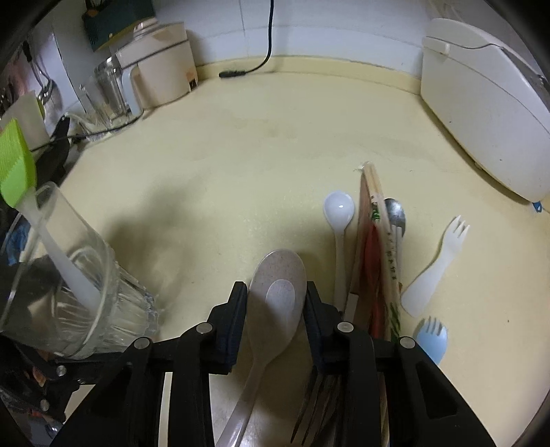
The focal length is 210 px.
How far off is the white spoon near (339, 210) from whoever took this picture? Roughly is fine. 6 in
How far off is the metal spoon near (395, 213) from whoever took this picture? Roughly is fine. 5 in
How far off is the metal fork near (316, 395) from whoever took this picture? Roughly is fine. 4 in
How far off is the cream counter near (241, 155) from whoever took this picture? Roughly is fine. 8 in
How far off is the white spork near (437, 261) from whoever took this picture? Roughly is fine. 5 in
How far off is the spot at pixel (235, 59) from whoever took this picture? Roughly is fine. 15 in
